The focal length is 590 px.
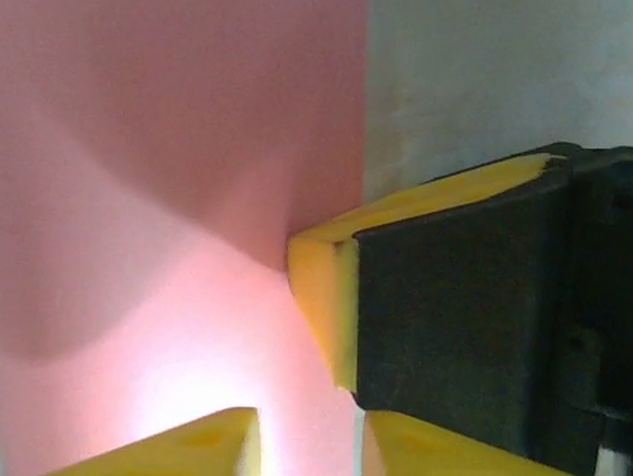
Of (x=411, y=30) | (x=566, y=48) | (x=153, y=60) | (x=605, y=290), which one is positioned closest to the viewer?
(x=605, y=290)

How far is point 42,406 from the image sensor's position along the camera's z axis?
133mm

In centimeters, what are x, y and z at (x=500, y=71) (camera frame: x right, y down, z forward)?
(5.0, -4.5, 15.8)

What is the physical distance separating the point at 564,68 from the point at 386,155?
0.062m

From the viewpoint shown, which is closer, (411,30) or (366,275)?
(366,275)

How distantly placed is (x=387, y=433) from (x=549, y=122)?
12.3 centimetres

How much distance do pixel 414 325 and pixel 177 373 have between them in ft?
0.214

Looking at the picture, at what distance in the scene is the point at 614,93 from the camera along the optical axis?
0.179 m

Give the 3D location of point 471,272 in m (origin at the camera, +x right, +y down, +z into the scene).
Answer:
(0.027, 0.006, 0.102)

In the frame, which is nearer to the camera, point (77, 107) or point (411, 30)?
point (77, 107)

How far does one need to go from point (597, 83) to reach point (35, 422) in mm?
177

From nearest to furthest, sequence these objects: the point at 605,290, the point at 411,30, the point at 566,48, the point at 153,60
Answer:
1. the point at 605,290
2. the point at 153,60
3. the point at 411,30
4. the point at 566,48

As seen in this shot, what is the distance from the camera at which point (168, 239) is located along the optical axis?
0.440ft

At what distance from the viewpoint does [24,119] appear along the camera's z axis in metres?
0.114

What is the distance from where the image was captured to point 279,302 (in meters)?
0.151

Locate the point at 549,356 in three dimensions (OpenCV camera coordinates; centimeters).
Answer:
(4.1, 2.1, 10.5)

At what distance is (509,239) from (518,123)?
8.0 cm

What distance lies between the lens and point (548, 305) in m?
0.101

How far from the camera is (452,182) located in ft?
0.442

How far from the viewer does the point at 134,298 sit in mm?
135

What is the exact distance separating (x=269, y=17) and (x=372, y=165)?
45mm

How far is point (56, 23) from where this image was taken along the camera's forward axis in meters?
0.112
